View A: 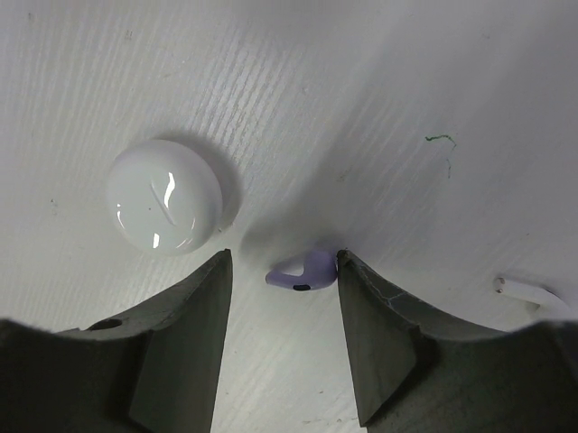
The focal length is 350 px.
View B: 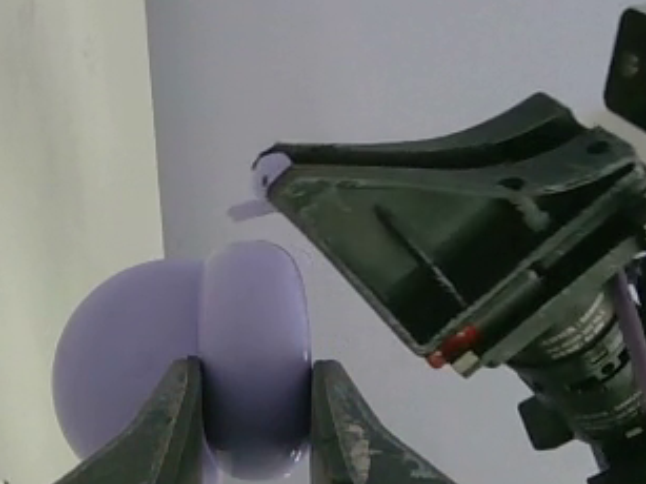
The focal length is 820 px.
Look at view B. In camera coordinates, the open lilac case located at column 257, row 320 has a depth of 14.0 centimeters.
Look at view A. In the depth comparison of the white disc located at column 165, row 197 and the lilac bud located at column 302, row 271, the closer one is the white disc.
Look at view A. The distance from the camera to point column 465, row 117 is 12.3 centimeters.
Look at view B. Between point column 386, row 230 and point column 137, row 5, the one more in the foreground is point column 386, row 230.
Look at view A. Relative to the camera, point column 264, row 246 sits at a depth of 15.7 centimeters.
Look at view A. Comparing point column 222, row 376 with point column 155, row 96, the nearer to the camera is point column 155, row 96.
